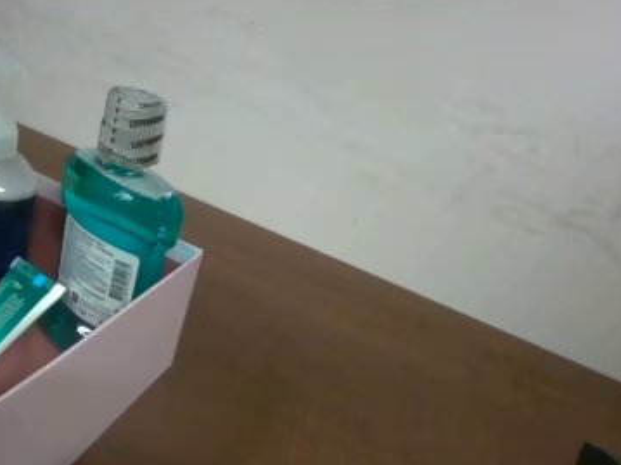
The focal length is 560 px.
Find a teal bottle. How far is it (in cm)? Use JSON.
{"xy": [123, 222], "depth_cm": 30.1}
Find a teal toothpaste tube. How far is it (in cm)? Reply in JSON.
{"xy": [28, 291], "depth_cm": 32.8}
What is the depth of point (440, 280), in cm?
61.9
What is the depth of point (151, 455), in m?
0.321
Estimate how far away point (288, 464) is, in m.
0.346
